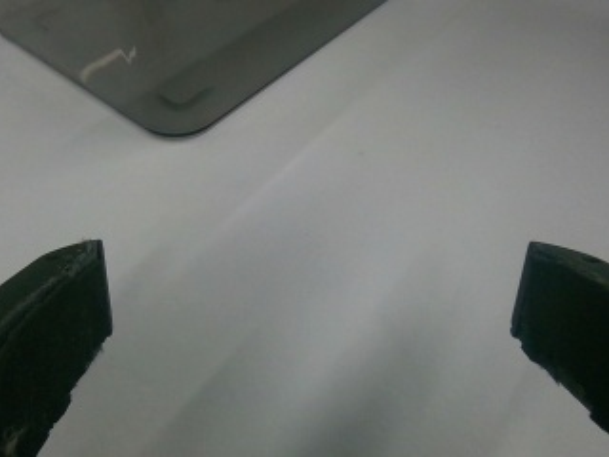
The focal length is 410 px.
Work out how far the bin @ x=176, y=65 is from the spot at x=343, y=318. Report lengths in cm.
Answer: 15.9 cm
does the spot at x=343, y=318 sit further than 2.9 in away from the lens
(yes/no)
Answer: Yes
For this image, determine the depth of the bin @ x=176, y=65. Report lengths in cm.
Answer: 21.2 cm
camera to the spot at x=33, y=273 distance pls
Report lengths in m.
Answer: 0.066 m
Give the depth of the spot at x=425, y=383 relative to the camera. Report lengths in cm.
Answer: 12.9 cm
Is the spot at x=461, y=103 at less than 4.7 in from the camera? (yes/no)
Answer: No
